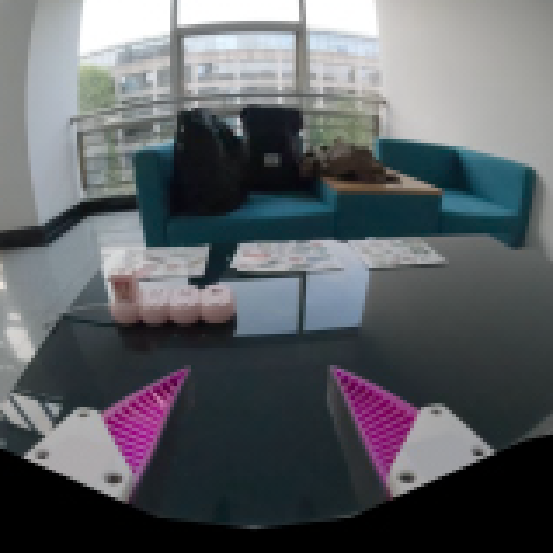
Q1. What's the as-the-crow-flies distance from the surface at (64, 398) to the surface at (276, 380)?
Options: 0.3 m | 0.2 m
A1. 0.3 m

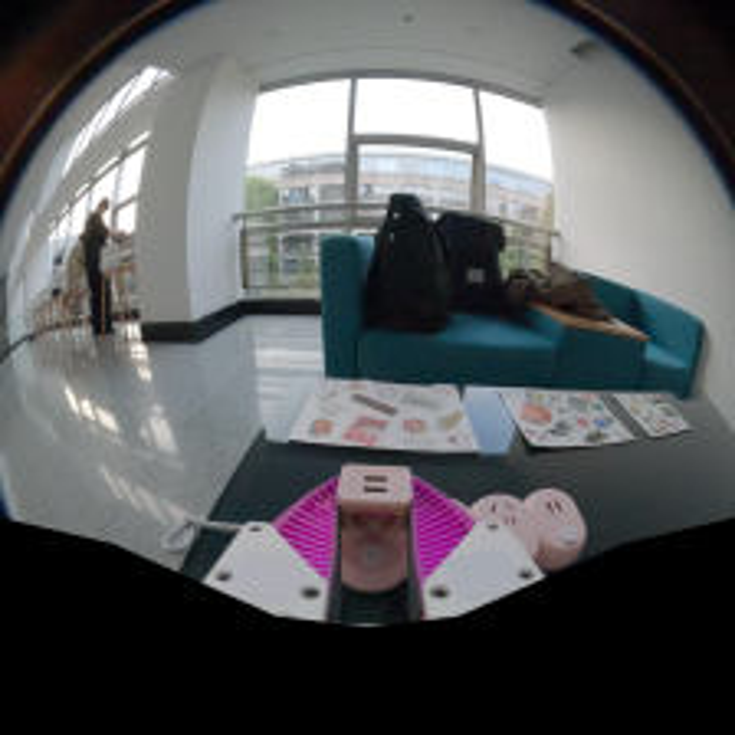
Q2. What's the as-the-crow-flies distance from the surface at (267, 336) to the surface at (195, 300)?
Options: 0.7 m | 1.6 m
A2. 0.7 m

